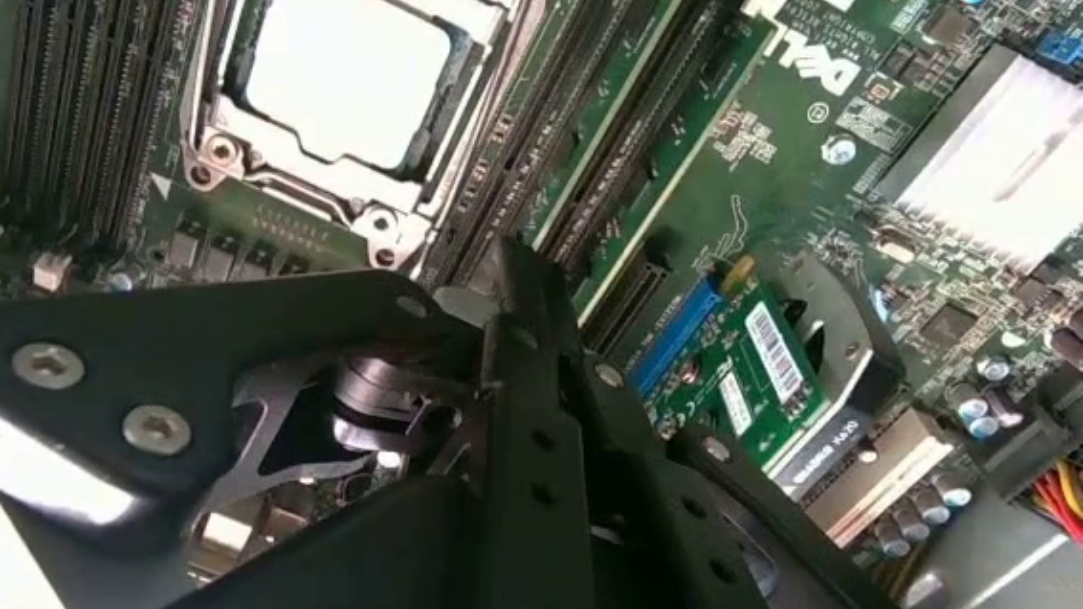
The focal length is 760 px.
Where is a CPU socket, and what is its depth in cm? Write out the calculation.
Position in the image: (370, 23)
Endpoints: (197, 35), (501, 95)
Apparent size = √((501 - 197)² + (95 - 35)²) = 310 px
Actual size ≈ 7.7 cm
Distance = focal length · actual size / apparent size = 760 · 7.7 / 310 = 18.9 cm
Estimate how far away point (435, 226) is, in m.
0.210
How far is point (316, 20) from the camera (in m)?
0.180
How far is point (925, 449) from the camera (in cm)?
22.3
